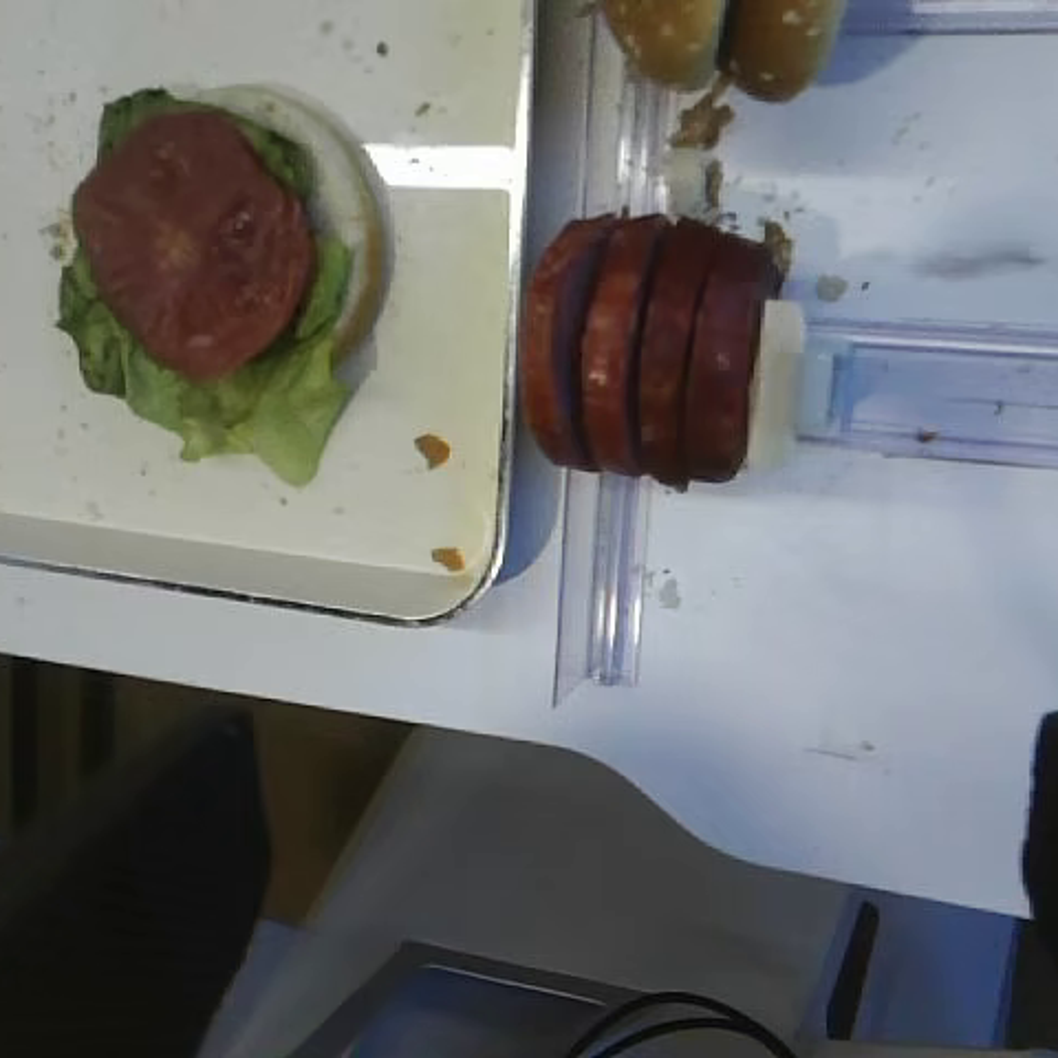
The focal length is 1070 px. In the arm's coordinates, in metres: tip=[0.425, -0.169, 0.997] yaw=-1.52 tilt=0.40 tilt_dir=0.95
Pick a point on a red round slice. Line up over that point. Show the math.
Red round slice: at (197, 241)
Spot straight below the gripper: (854, 533)
Gap right in the image ≈ -0.180 m
Gap up in the image ≈ 0.077 m
Image right, in the arm's axes = (cos(yaw), sin(yaw)) = (cos(-1.52), sin(-1.52)) = (0.051, -0.999)
Image up, in the arm's axes = (-sin(yaw), cos(yaw)) = (0.999, 0.051)
Move = gap right × image right + gap up × image up = -0.180 × (0.051, -0.999) + 0.077 × (0.999, 0.051) = (0.068, 0.184) m
Target = tip + move = (0.425, -0.169) + (0.068, 0.184) = (0.493, 0.015) m
Distance to move = √(0.068² + 0.184²) = 0.196 m
Lined up before the move (within 0.02 m)? 0.196 ≥ 0.02, so no
